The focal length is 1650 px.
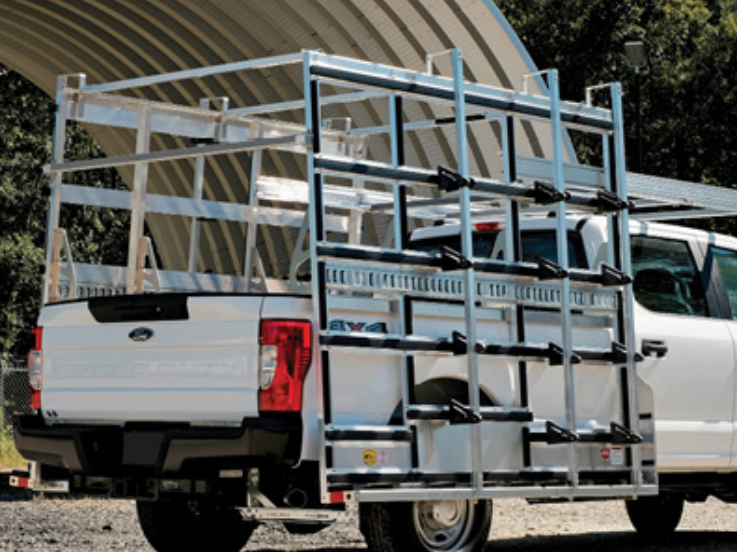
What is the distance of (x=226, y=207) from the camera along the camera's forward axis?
36.4 ft

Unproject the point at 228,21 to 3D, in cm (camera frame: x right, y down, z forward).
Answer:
(-173, -316, 2050)

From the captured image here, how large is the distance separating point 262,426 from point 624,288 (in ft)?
9.46

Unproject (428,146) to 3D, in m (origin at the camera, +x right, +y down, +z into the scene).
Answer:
(0.69, -1.51, 19.14)

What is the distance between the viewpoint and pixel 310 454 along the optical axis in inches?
328

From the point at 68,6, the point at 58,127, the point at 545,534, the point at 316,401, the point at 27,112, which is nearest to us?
the point at 316,401

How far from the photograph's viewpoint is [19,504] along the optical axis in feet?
52.2

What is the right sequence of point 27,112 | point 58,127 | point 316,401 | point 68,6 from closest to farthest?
point 316,401 → point 58,127 → point 68,6 → point 27,112

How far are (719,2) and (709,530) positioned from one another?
3143 centimetres

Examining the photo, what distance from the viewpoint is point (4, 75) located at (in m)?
36.4

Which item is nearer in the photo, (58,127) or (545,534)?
(58,127)

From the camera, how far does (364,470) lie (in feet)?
27.8

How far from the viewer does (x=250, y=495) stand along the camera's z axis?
8357mm

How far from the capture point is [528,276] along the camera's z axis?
31.4ft

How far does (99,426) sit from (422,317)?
1867 mm

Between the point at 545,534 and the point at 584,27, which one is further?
the point at 584,27

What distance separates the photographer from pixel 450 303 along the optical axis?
9.15m

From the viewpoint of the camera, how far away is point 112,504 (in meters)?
16.0

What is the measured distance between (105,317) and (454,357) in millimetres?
1930

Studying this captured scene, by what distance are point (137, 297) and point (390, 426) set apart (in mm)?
1533

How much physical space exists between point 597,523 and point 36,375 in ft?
21.8

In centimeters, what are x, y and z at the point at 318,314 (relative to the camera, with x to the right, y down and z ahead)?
(-25, 19, 834)

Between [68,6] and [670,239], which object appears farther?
[68,6]
